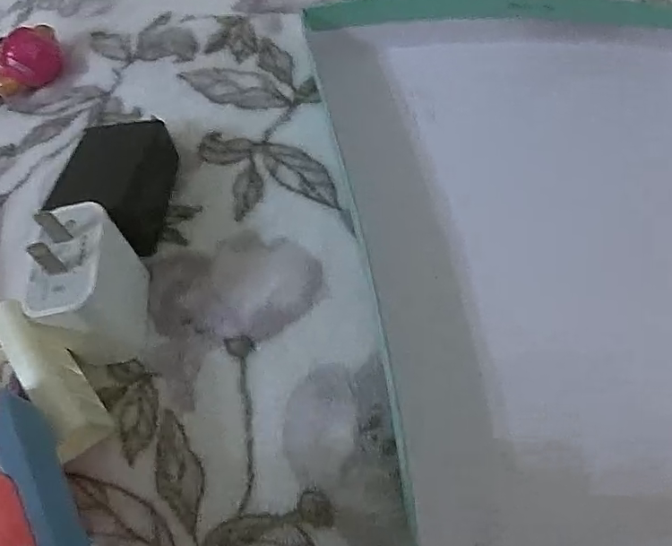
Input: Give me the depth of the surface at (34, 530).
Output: 11.5 cm
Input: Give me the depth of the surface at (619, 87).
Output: 24.2 cm
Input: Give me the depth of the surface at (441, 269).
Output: 19.3 cm
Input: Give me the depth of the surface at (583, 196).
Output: 20.7 cm
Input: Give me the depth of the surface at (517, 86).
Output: 24.1 cm
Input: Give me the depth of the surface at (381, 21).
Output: 24.8 cm
